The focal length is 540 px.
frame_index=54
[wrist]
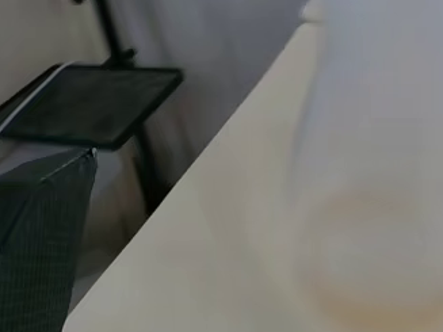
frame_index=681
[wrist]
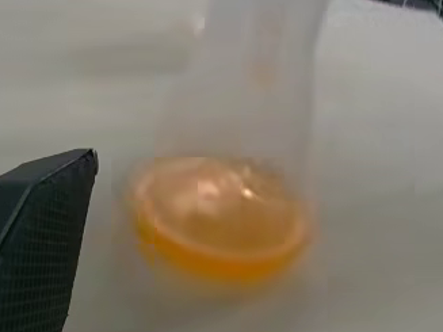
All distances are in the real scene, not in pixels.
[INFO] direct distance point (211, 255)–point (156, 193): 5 cm
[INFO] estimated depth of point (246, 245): 22 cm
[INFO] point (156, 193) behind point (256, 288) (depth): 4 cm
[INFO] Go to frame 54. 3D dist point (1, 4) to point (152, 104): 28 cm
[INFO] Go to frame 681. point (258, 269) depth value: 21 cm
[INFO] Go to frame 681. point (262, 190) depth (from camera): 26 cm
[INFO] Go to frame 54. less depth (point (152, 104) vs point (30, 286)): point (30, 286)
